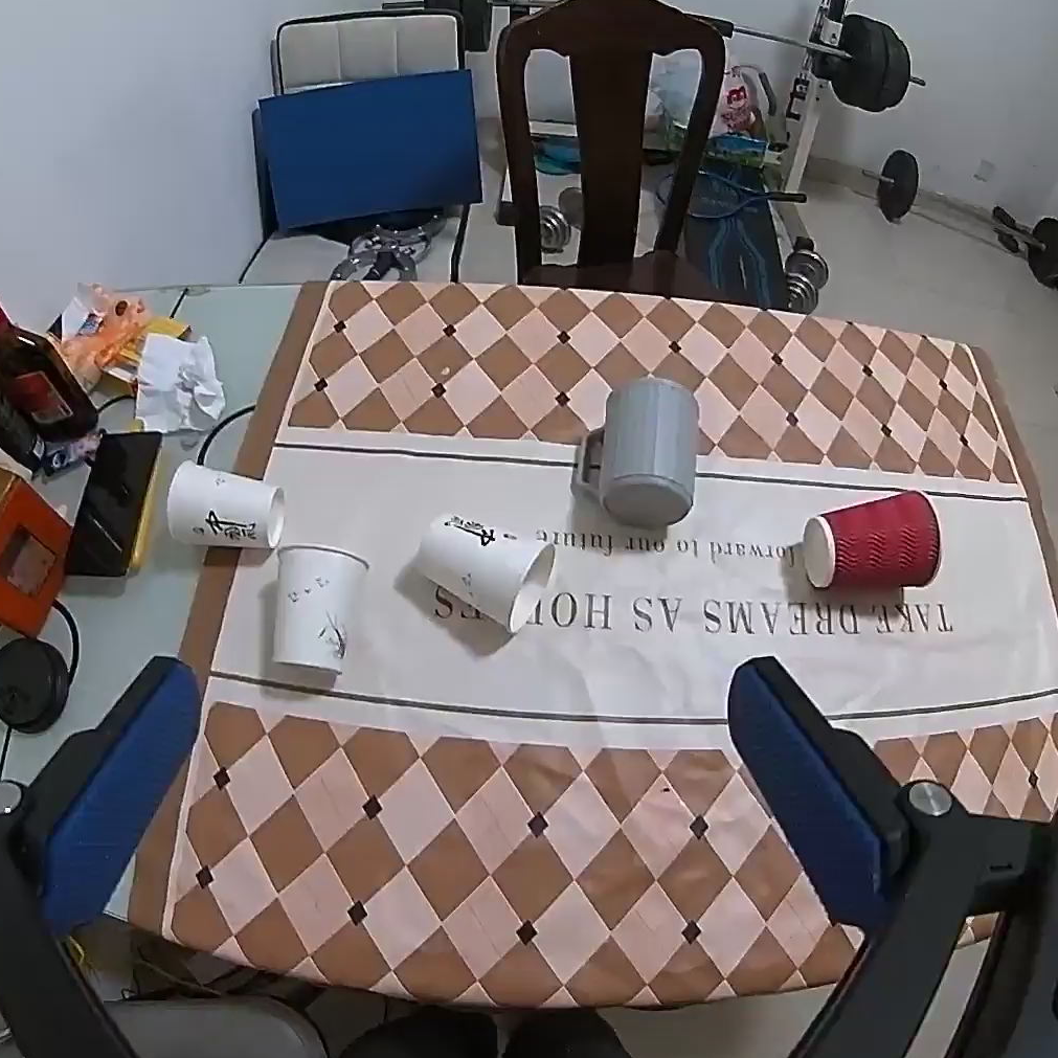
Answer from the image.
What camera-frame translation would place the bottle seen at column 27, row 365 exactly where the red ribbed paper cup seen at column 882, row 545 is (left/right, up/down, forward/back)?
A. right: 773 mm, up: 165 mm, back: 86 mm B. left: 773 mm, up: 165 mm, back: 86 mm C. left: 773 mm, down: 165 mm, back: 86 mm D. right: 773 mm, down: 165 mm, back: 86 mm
D. right: 773 mm, down: 165 mm, back: 86 mm
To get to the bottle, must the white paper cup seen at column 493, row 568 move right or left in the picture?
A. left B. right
A. left
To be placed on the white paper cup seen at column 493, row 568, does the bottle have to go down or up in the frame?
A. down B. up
A. down
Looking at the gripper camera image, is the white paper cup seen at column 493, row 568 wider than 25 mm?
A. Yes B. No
A. Yes
